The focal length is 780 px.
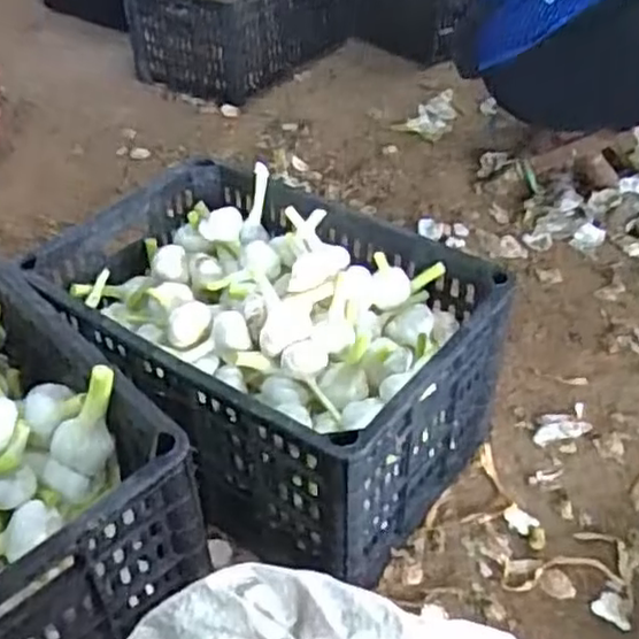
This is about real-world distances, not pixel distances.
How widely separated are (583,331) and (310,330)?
49.9cm

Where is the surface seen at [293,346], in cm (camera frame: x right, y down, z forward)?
(-2.4, 2.5, 73.9)

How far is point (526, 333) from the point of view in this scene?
1.116 metres

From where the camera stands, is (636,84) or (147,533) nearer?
(147,533)

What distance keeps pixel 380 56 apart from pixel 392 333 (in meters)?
1.244

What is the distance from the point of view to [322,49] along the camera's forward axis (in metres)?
1.856

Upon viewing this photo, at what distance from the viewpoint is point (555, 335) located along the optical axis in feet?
3.602

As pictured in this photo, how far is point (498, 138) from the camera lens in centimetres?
154.9

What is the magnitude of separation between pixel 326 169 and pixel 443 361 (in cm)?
85.6

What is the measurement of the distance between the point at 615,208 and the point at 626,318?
0.278 meters

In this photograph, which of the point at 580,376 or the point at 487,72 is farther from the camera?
the point at 487,72

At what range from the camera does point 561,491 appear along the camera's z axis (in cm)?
87.6

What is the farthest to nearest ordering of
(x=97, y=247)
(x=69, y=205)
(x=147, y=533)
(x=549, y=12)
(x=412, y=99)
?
(x=412, y=99), (x=69, y=205), (x=549, y=12), (x=97, y=247), (x=147, y=533)

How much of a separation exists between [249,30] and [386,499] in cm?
121.8

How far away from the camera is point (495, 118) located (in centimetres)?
162.1

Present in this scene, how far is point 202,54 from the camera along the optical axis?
1.721 m

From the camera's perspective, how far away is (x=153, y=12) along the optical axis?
5.578 feet

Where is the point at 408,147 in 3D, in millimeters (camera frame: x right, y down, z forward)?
(184, -354, 1594)

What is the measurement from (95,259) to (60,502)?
0.897ft

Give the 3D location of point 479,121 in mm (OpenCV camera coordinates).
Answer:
(348, -430, 1676)

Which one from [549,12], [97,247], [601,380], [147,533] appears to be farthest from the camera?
[549,12]

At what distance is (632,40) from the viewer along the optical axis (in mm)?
1183

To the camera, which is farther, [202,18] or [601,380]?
[202,18]
